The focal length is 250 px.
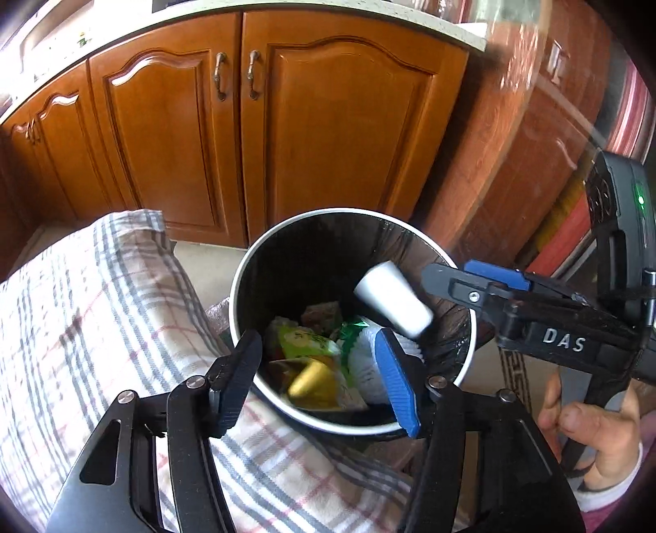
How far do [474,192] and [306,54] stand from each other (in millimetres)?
446

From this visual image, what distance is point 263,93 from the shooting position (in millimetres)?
421

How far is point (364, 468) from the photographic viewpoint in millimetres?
150

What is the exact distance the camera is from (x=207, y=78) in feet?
1.267

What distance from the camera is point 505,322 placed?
0.258ft

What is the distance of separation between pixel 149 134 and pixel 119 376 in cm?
61.6

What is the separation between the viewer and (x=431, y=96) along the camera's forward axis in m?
0.389

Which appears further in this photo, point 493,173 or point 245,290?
point 493,173

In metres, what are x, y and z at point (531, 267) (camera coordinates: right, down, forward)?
(0.296, -0.002, 0.254)

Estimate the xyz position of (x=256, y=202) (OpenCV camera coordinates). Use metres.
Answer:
(-0.162, -0.181, 0.656)

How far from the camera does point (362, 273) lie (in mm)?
306

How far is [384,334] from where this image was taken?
0.108 metres

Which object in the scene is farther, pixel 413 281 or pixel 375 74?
pixel 375 74

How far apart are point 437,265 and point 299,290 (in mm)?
189

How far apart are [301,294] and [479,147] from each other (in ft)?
1.610

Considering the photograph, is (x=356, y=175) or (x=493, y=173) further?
(x=356, y=175)

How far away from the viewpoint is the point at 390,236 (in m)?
0.257

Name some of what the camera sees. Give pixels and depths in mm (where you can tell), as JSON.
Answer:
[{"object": "round black-lined trash bin", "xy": [242, 283], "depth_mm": 189}, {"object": "green drink pouch", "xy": [312, 349]}, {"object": "plaid cloth", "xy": [82, 328]}]
